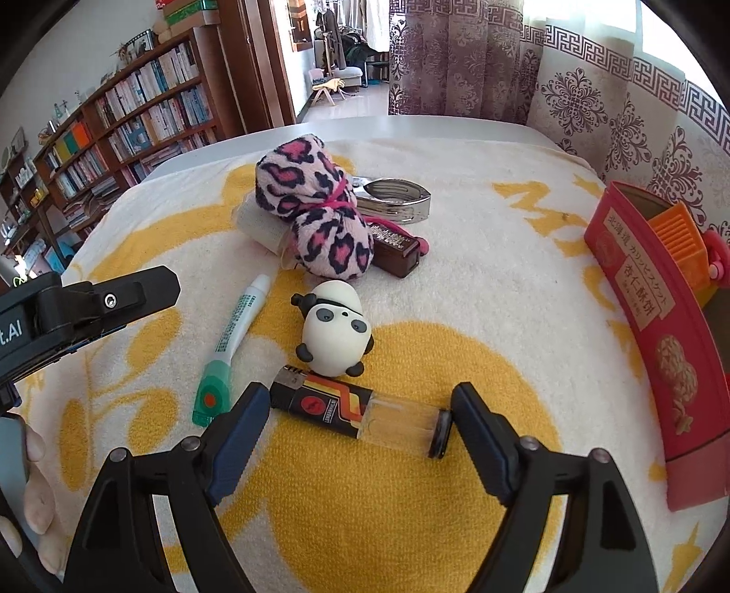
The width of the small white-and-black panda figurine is 3cm.
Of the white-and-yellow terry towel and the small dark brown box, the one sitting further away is the white-and-yellow terry towel.
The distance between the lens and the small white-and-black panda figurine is 12cm.
